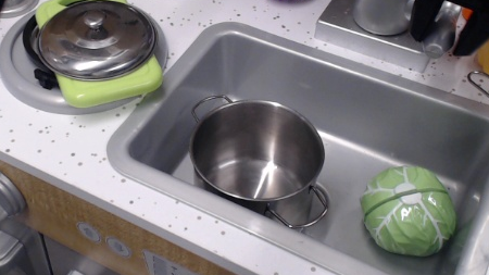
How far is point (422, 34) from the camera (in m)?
0.464
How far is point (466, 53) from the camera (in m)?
0.458
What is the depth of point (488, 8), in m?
0.428
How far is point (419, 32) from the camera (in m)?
0.463
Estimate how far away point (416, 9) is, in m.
0.450
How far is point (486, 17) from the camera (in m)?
0.428
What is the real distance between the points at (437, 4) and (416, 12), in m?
0.016
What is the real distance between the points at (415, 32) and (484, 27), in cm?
4.6
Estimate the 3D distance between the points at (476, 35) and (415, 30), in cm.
4.0
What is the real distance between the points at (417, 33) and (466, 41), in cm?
3.3
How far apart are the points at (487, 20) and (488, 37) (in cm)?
1.5
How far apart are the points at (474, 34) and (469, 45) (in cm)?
1.1
